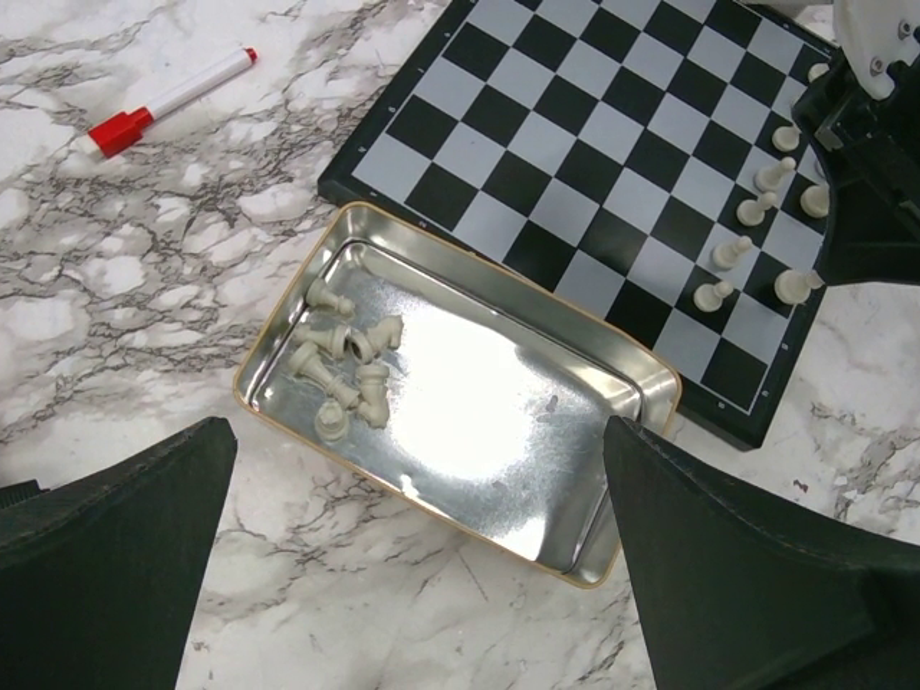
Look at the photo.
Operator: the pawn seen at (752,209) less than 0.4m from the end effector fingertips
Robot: Yes
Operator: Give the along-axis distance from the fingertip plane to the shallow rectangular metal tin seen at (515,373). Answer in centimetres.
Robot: 13.0cm
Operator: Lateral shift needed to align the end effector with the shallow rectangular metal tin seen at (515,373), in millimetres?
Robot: 46mm right
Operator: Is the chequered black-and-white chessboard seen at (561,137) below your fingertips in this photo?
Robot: No
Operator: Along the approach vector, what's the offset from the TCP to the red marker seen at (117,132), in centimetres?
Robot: 22.6cm
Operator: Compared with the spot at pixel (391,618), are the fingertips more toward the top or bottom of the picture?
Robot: Top
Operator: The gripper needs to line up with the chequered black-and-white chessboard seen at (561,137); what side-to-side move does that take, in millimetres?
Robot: 76mm right
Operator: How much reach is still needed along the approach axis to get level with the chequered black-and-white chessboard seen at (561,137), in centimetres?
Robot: 25.1cm
